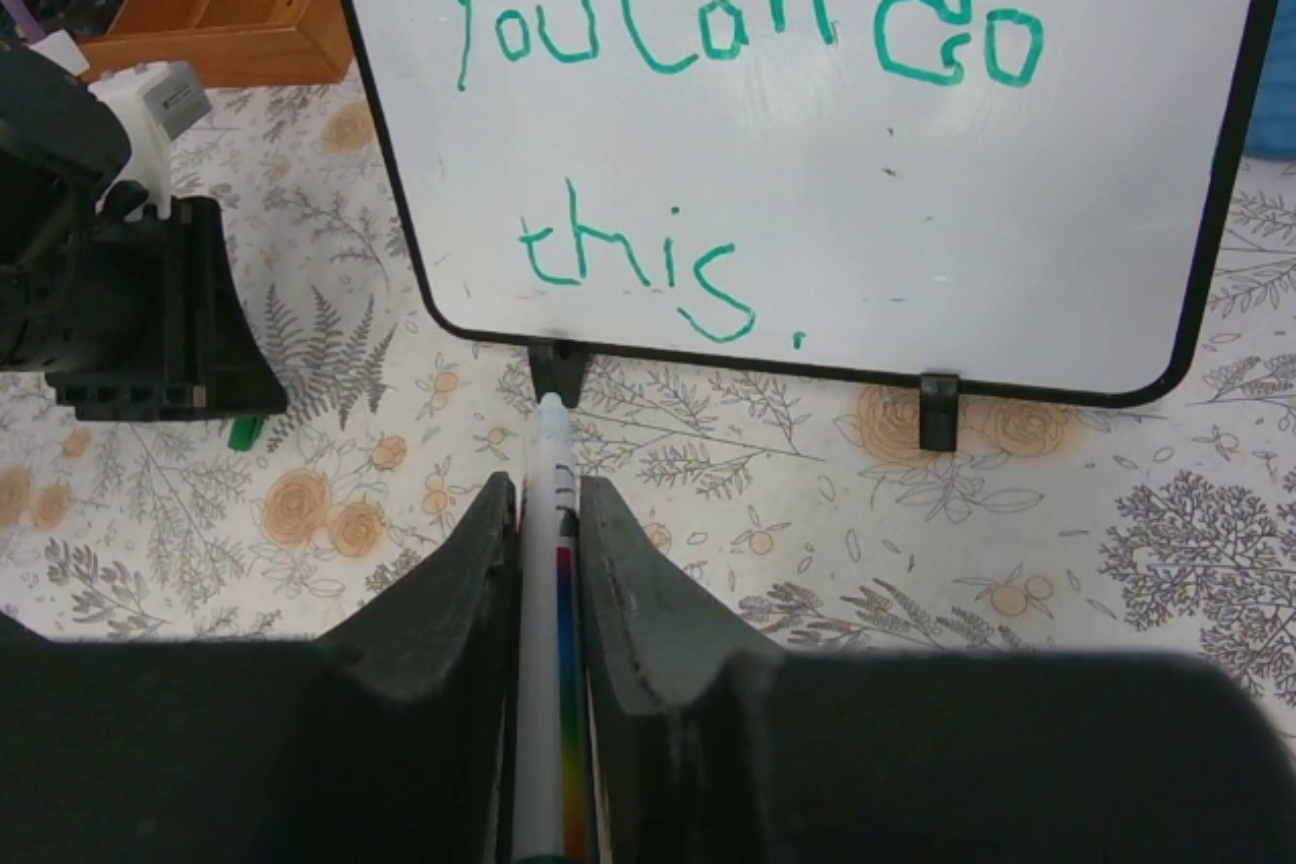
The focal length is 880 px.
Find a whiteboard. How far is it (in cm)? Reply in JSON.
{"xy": [816, 131], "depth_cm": 28.5}
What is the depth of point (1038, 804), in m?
0.030
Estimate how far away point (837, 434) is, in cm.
35.2
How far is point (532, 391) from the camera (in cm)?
41.3
